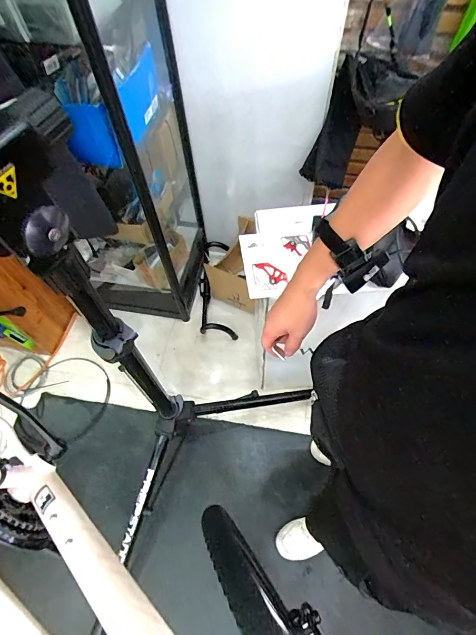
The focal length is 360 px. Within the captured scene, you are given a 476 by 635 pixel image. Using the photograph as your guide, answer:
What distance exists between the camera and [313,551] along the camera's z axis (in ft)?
3.609

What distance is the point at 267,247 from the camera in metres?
0.877

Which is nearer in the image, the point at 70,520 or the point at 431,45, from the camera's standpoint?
the point at 70,520

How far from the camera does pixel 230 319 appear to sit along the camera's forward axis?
1.551 m

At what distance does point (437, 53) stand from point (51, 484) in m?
1.418

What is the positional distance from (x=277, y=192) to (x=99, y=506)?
132.7 cm

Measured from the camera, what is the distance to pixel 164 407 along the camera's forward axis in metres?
1.078

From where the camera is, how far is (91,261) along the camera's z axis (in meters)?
1.422

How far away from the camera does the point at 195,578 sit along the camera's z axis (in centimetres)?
123.1

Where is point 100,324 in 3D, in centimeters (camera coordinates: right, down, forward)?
(-22.4, 1.2, 59.0)

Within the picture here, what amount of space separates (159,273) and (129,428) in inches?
24.24

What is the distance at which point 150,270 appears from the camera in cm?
136.0

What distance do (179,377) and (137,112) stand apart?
907 millimetres

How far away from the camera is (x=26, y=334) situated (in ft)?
4.671

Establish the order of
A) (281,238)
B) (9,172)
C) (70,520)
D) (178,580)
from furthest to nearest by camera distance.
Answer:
(178,580), (281,238), (70,520), (9,172)

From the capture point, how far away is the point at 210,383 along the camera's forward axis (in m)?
1.436

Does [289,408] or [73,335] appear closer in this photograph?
[289,408]

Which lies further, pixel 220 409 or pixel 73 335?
pixel 73 335

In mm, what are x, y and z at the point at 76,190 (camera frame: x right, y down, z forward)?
(-394, -309, 881)

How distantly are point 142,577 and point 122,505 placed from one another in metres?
0.229

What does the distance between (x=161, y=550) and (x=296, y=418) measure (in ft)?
2.112

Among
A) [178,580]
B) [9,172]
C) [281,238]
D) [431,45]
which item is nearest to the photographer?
[9,172]

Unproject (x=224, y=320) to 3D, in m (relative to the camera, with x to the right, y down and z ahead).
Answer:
(-0.057, 0.015, 1.543)
